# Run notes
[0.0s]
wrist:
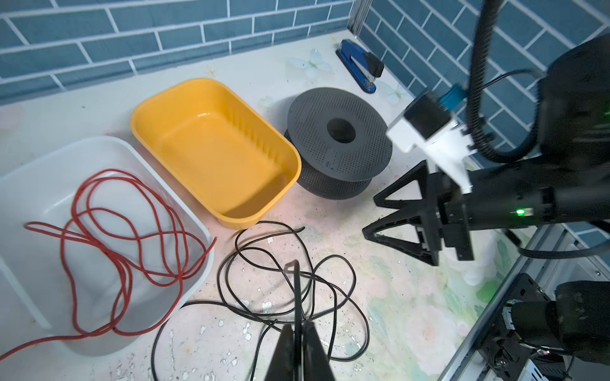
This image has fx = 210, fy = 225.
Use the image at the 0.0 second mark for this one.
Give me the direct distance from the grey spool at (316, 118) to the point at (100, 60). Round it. roughly 17 inches
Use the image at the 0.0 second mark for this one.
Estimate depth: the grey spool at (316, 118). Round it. roughly 15 inches
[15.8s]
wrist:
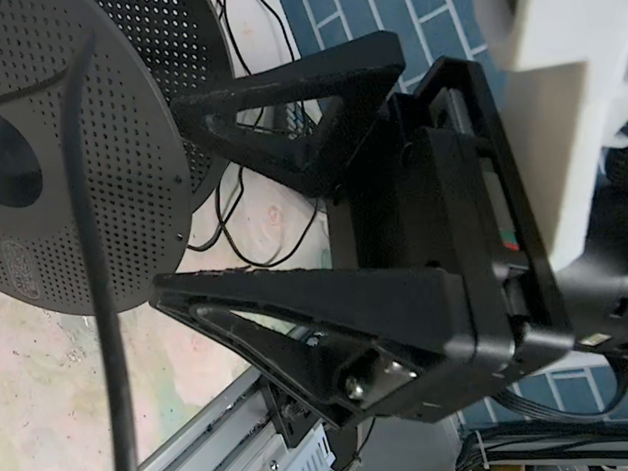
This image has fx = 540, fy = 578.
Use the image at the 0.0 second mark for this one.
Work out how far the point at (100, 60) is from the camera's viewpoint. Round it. roughly 16 inches
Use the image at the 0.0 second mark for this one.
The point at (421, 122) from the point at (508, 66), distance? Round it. roughly 20 inches
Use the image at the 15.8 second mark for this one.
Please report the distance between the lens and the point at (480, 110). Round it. roughly 8 inches
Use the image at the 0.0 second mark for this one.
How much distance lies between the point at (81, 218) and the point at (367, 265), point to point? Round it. roughly 17 inches
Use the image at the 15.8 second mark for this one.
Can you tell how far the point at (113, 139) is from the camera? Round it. roughly 7 inches
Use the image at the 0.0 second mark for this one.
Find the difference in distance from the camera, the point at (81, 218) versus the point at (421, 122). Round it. roughly 4 inches
